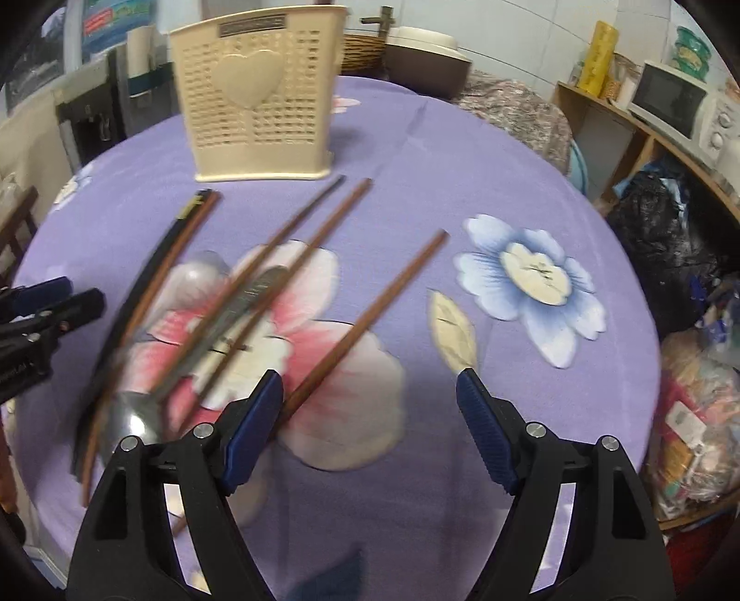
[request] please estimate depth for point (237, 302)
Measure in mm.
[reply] 148 millimeters
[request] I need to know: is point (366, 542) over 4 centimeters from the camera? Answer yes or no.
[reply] yes
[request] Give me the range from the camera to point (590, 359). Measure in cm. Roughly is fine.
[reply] 15 centimeters
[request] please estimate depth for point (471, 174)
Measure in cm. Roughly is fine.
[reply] 28 centimeters
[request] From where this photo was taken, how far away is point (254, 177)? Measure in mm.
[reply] 225 millimeters
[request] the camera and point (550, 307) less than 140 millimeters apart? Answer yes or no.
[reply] no
